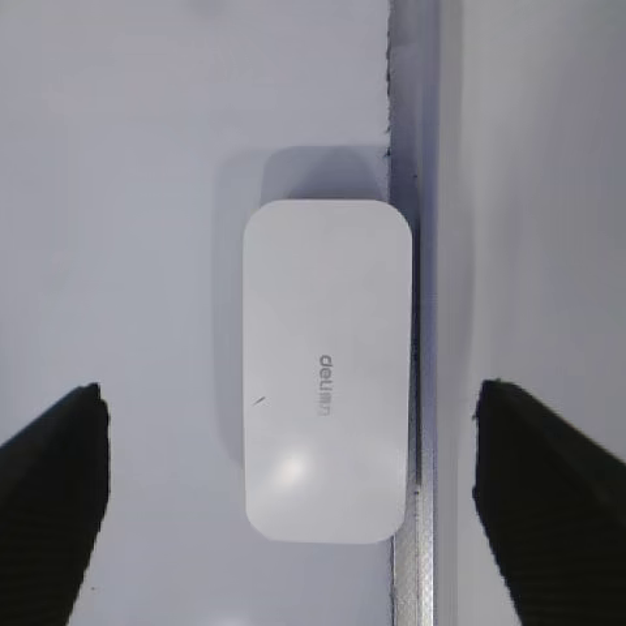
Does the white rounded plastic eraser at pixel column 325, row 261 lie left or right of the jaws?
Right, that's it.

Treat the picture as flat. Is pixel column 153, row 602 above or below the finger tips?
In the picture, pixel column 153, row 602 is below the finger tips.

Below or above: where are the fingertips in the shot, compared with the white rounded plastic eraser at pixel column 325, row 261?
In the shot, the fingertips are below the white rounded plastic eraser at pixel column 325, row 261.

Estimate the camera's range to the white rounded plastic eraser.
Looks like 245 millimetres.

